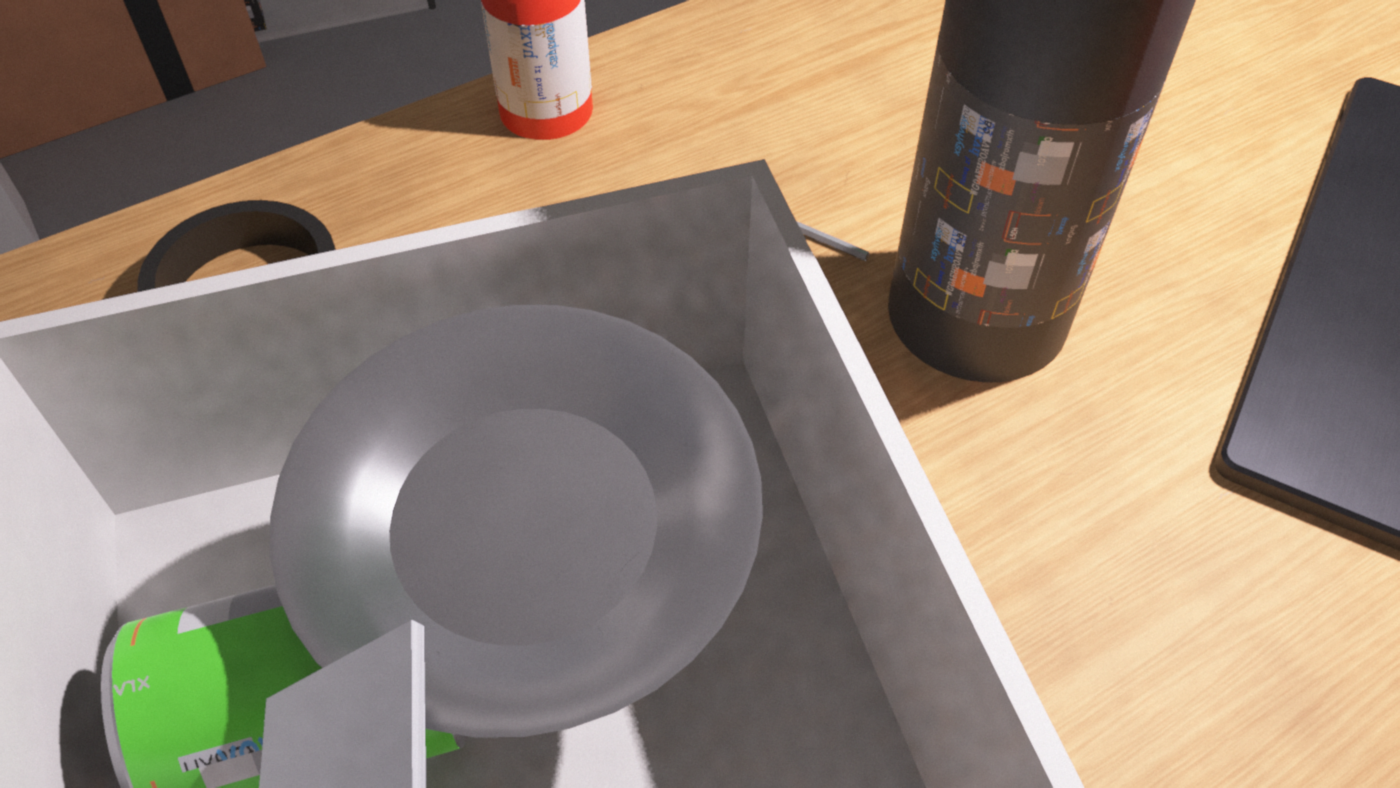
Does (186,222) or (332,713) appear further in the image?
(186,222)

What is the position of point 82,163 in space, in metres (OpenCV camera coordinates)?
(-1.040, -0.388, 2.044)

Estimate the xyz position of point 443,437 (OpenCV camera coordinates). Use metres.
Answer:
(-0.094, 0.016, 0.446)

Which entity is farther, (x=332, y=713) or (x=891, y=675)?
(x=891, y=675)

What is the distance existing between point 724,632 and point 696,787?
0.209 feet

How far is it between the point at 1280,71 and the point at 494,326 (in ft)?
1.680

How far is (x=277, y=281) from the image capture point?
0.446 meters

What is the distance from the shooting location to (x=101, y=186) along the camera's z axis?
2010mm

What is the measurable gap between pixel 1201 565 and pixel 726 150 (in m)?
0.324

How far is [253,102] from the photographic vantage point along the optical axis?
2.140 meters

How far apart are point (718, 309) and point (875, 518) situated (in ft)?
0.474

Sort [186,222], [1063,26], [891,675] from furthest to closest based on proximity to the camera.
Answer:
[186,222] > [891,675] > [1063,26]

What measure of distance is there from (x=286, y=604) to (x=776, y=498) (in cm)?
21.6

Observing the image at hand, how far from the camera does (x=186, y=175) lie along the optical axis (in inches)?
79.80

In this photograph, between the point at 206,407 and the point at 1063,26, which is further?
the point at 206,407

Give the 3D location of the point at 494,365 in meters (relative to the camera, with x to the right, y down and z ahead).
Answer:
(-0.077, -0.011, 0.454)

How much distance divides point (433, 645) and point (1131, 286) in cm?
39.2

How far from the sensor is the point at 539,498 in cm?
43.2

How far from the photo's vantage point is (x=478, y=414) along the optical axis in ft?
1.478

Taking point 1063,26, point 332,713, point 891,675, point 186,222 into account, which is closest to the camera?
point 332,713

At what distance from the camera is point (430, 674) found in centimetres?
38.6

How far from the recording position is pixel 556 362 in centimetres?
45.5

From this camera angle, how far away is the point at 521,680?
0.387 metres
